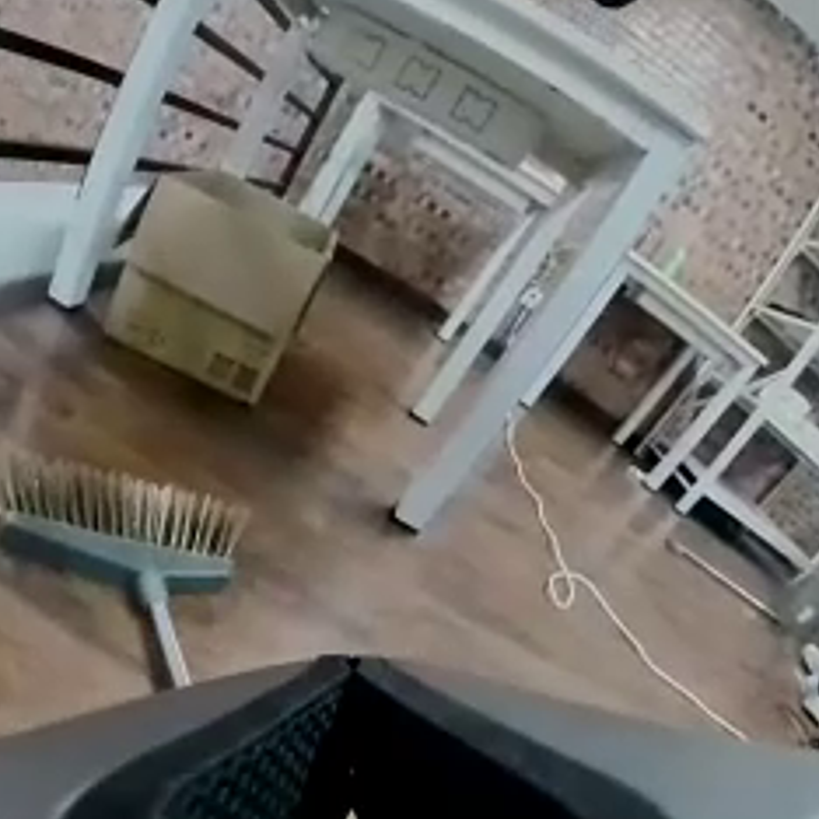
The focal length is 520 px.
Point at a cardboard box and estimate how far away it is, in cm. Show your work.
Position in the image: (211, 285)
Opposite edges: (130, 236), (299, 321)
Apparent size = √((299 - 130)² + (321 - 236)²) = 189 px
Real size ≈ 26.8 cm
Depth = focal length · real size / apparent size = 520 · 26.8 / 189 = 73.7 cm
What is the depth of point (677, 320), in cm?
157.4
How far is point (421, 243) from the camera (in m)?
2.014
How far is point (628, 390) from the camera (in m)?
2.064
